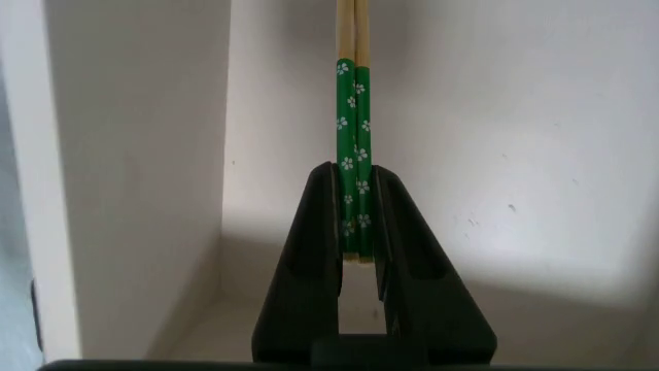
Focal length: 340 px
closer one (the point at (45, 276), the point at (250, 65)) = the point at (45, 276)
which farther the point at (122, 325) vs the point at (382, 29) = the point at (382, 29)
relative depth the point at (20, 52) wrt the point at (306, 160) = -0.13 m
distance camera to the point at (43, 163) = 0.10 m
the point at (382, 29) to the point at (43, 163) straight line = 0.17 m
